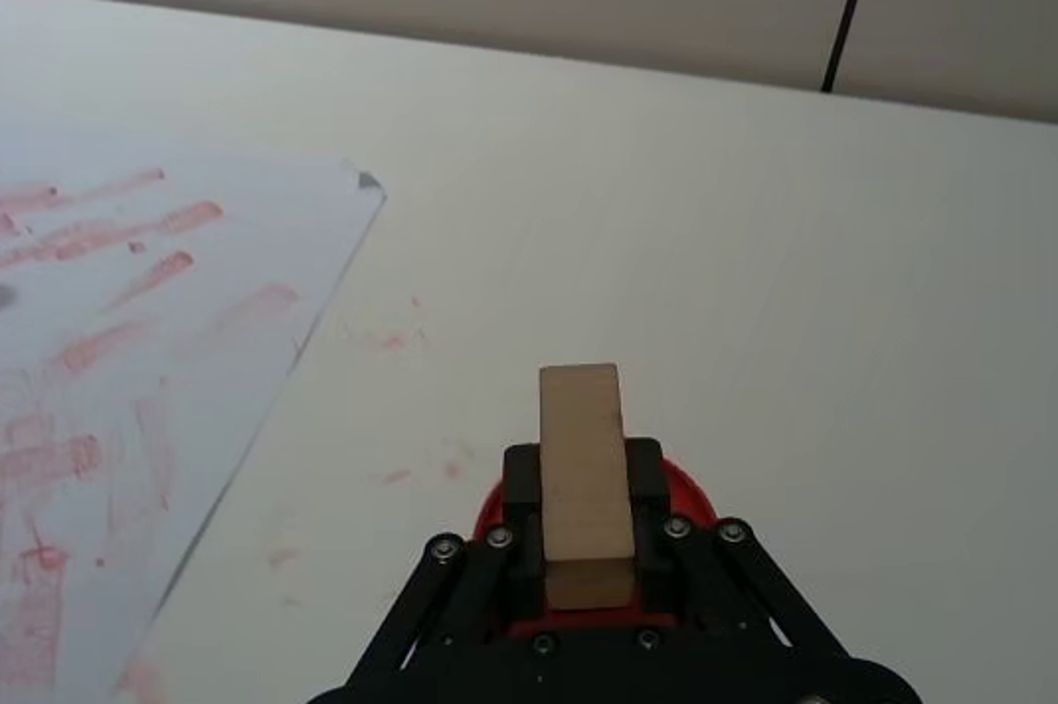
Question: Would you mind estimating how wide the stamp seen at (x=582, y=473) is? Tell me briefly.
Answer: It measures about 17 mm.

Question: What's the span of the stamp seen at (x=582, y=473) along its longest direction? Tell me briefly.
Answer: 48 mm.

Question: What's the camera's distance to the stamp seen at (x=582, y=473)? Tell me briefly.
Answer: Close to 155 mm.

